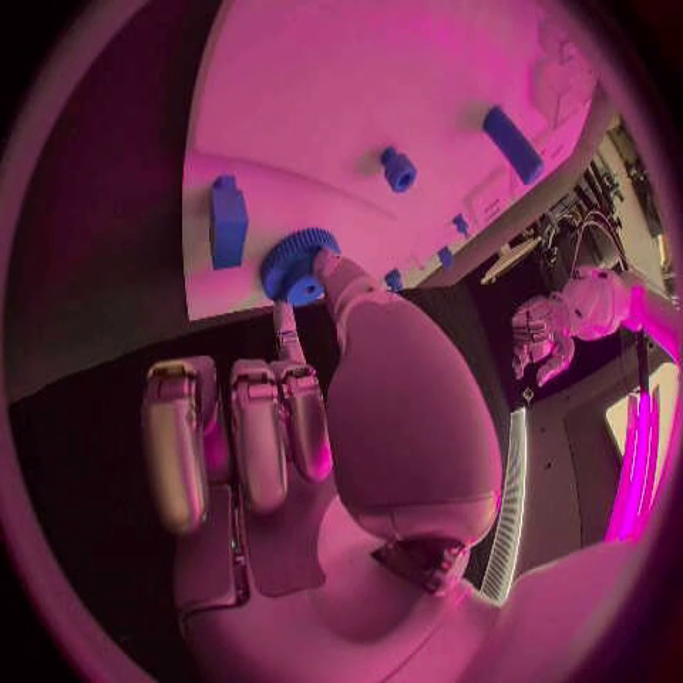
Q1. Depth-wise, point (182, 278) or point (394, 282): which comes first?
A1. point (182, 278)

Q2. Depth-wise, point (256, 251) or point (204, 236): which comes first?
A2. point (204, 236)

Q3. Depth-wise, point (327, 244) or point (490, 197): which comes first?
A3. point (327, 244)

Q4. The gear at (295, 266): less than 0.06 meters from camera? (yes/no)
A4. No.

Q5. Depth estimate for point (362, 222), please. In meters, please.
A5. 0.125

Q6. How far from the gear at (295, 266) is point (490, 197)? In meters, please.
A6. 0.217

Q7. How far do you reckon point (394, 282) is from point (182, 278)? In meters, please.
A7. 0.228

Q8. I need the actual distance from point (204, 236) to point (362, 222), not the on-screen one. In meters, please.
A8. 0.099

